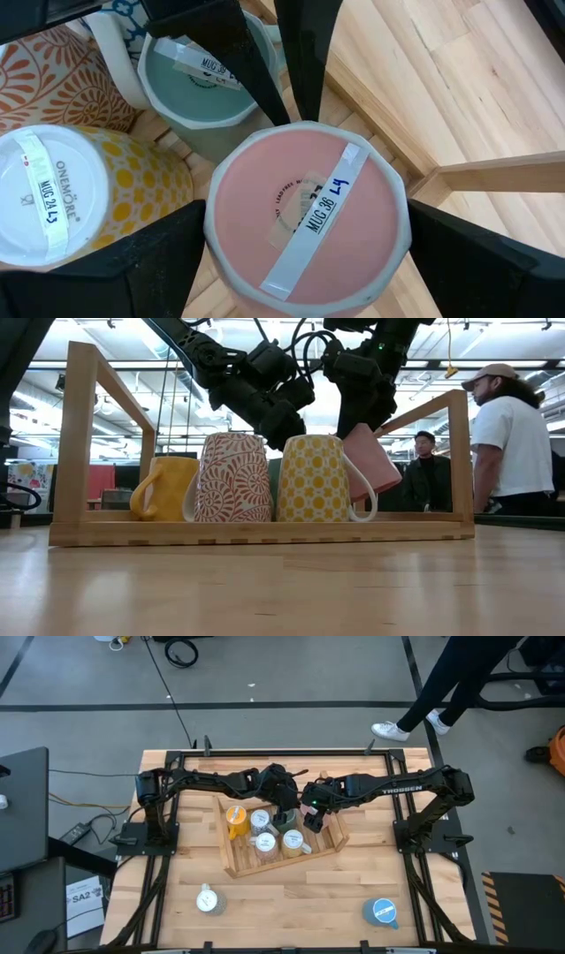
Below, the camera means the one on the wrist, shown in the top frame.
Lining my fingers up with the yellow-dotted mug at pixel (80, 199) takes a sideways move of 104 mm left.
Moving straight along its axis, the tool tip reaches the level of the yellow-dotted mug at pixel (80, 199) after 21 mm.
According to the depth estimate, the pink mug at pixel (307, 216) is 100 mm from the camera.
